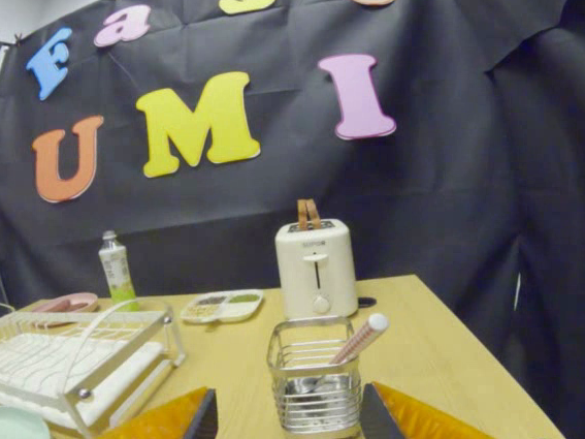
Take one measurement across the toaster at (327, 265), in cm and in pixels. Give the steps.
Physical span ≈ 11.4 cm
Edges: (280, 272), (353, 262)
Span in the image = √((353 - 280)² + (272 - 262)²) = 74 px
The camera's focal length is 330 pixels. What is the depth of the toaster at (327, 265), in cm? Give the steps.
Distance from the camera = focal length × physical span / span in the image = 330 × 11.4 / 74 = 50.8 cm
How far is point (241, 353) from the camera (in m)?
0.458
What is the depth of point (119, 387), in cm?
32.9
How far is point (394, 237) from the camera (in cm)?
81.6
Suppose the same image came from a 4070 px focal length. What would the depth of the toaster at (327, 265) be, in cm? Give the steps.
Distance from the camera = focal length × physical span / span in the image = 4070 × 11.4 / 74 = 627.0 cm
